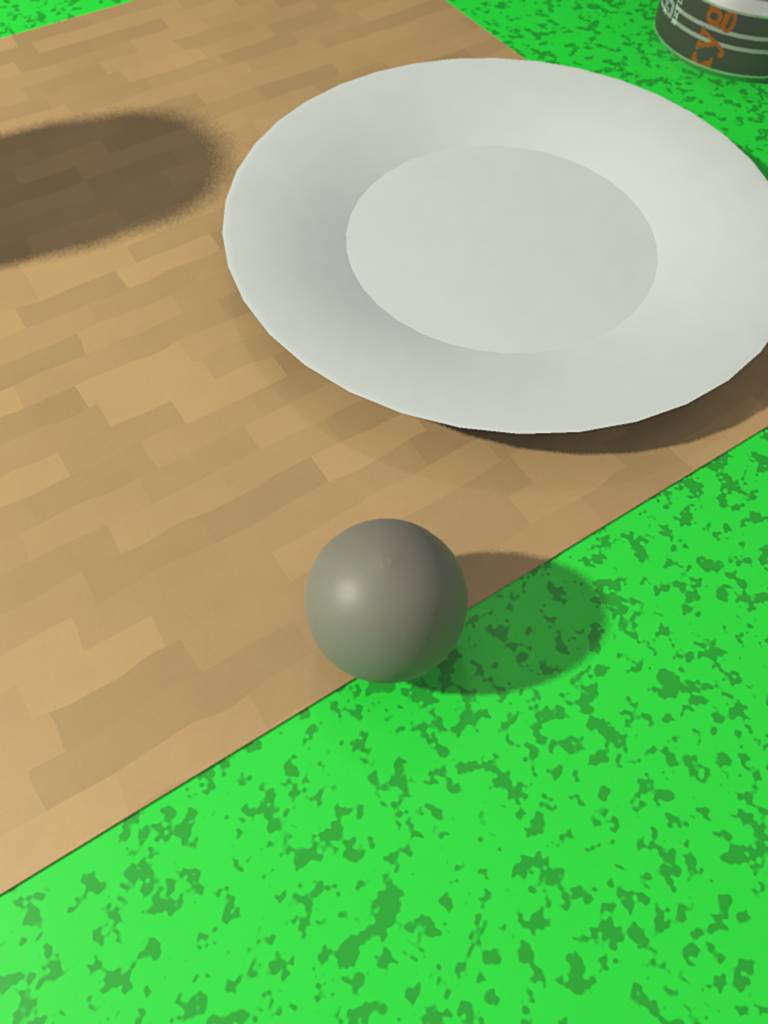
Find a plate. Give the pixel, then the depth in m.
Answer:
[504, 245], 0.305 m

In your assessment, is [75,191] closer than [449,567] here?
No

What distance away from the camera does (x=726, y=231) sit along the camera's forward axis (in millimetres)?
298

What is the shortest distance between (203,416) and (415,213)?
4.94 inches

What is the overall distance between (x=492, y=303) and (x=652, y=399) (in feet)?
0.239

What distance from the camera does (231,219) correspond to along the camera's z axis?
11.49 inches

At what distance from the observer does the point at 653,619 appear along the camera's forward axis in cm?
22.7

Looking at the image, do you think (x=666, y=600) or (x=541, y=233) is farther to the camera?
(x=541, y=233)

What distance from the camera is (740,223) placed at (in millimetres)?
298

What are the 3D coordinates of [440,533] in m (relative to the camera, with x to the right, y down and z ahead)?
(0.017, 0.007, 0.240)

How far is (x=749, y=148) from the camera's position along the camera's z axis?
1.140ft

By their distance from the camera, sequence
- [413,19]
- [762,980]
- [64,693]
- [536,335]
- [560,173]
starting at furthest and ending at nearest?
[413,19] → [560,173] → [536,335] → [64,693] → [762,980]

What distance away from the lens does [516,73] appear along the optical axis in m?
0.348

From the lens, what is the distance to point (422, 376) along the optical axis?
0.258m

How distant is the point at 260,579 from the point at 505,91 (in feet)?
0.827

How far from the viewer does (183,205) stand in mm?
322

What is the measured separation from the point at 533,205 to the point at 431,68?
3.48 inches

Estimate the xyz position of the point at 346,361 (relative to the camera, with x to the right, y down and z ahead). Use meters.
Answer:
(-0.012, -0.050, 0.258)
